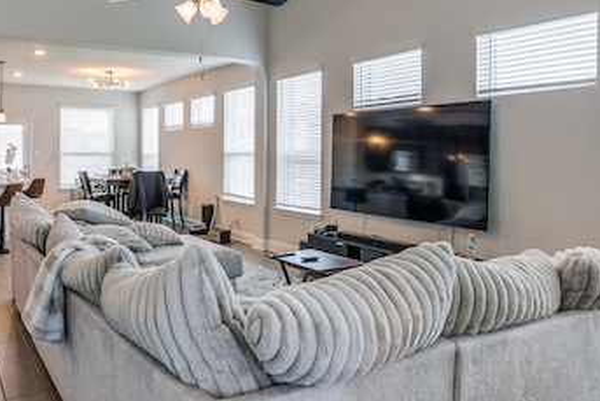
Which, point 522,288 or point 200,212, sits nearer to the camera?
point 522,288

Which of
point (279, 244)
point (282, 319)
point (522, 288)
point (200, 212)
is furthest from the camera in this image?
point (200, 212)

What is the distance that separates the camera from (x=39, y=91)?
9.05m

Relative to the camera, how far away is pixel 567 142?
388 centimetres

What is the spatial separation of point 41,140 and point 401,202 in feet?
25.4

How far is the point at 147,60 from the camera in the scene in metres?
6.77

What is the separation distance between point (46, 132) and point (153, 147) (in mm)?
2232

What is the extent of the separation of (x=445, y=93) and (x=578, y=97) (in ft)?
3.36

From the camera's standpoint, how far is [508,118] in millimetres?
4172

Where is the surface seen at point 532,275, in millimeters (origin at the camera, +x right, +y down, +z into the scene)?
(884, 277, 2146)

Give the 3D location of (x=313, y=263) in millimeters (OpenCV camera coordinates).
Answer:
(73, 468, 3924)

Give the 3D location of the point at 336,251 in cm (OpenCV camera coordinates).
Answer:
(32, 47, 502)

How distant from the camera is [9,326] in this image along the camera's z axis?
11.4 ft

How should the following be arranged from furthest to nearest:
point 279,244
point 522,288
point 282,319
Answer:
point 279,244 > point 522,288 > point 282,319

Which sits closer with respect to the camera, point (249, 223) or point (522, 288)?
point (522, 288)

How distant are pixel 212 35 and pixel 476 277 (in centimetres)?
466

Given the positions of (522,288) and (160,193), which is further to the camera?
(160,193)

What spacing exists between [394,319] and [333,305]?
22cm

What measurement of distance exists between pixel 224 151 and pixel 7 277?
368 centimetres

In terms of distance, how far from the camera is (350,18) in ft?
17.3

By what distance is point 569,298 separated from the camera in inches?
89.2

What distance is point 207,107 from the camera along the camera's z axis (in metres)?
8.09

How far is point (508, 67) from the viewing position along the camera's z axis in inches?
163
